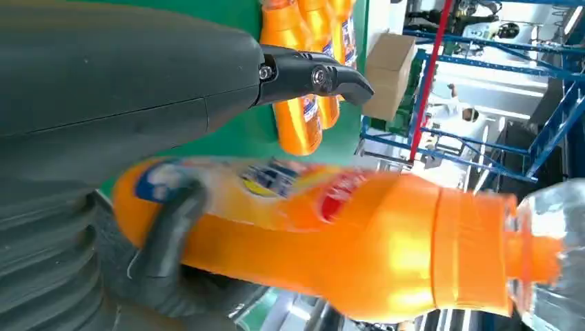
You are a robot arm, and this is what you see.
the spot at pixel x=214, y=138 observed depth (centimetres) = 38.6
